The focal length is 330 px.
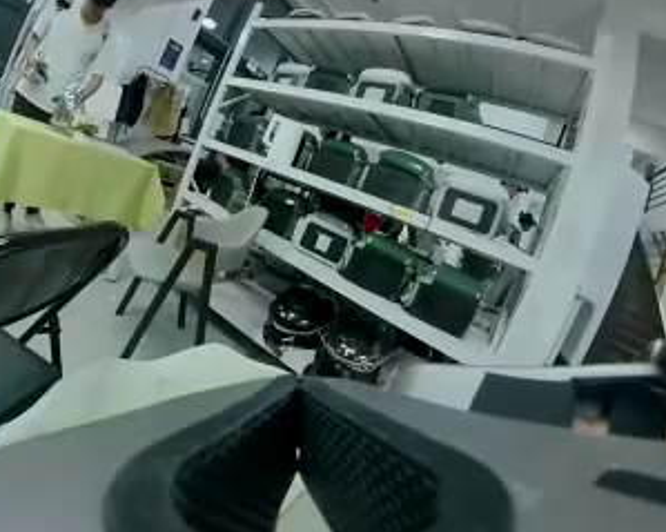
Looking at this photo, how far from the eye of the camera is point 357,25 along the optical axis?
1.496 meters

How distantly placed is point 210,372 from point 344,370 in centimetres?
95.4

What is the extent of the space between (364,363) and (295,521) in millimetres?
941

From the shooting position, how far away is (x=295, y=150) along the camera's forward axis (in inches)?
68.79

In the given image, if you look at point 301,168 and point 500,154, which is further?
point 301,168

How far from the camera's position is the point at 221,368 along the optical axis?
71.8 cm

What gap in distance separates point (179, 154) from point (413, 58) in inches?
138.52

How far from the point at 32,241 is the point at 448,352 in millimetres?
1378

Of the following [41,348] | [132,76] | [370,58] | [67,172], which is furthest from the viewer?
[132,76]

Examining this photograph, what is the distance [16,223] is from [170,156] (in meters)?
2.588

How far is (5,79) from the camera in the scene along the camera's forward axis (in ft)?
8.358

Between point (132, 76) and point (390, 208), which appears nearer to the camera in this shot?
point (390, 208)

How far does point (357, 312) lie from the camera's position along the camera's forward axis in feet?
6.192

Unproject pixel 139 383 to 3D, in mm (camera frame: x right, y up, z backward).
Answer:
(-369, -241, -590)

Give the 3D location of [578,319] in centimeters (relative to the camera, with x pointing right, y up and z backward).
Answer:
(259.5, -62.6, -327.3)

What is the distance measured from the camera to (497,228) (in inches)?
53.41

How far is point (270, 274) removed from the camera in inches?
99.74

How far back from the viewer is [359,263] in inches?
62.05

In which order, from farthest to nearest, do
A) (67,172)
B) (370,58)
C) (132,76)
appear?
(132,76)
(370,58)
(67,172)

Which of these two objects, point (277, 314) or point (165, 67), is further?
point (165, 67)

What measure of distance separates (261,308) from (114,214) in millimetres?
1036

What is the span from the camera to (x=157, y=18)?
12.217 feet

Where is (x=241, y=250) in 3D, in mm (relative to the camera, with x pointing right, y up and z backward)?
(-376, 60, -1360)
